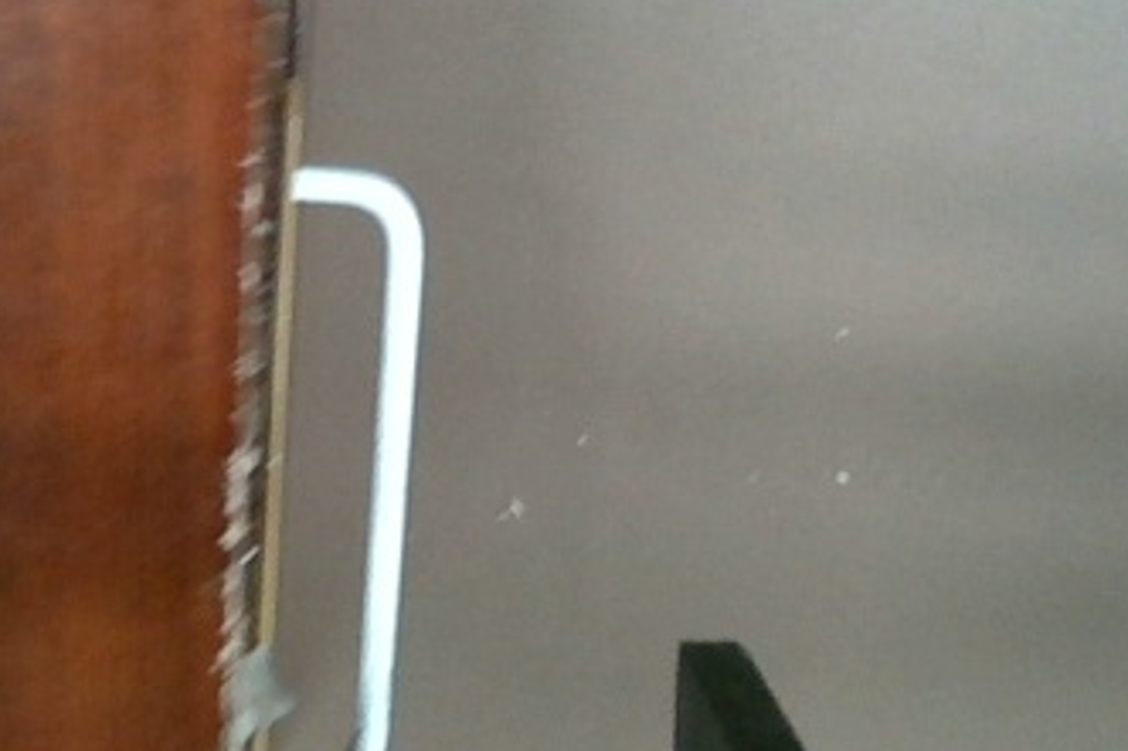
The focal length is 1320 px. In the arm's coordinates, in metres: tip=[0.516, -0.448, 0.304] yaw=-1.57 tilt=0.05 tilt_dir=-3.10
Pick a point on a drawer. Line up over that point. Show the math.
Drawer: at (253, 402)
Going straight down, the gripper lands at: (340, 262)
Gap right in the image ≈ -0.013 m
Gap up in the image ≈ 0.009 m (as if seen from straight overhead; perspective puts the point's pixel below the landing spot)
Image right, in the arm's axes = (cos(yaw), sin(yaw)) = (cos(-1.57), sin(-1.57)) = (0.001, -1.000)
Image up, in the arm's axes = (-sin(yaw), cos(yaw)) = (1.000, 0.001)
Move = gap right · image right + gap up · image up = -0.013 · (0.001, -1.000) + 0.009 · (1.000, 0.001) = (0.009, 0.013) m
Goal = tip + move = (0.516, -0.448) + (0.009, 0.013) = (0.525, -0.435) m
Distance to move = √(0.009² + 0.013²) = 0.016 m
Lined up to begin with (within 0.02 m)? 0.016 < 0.02, so yes
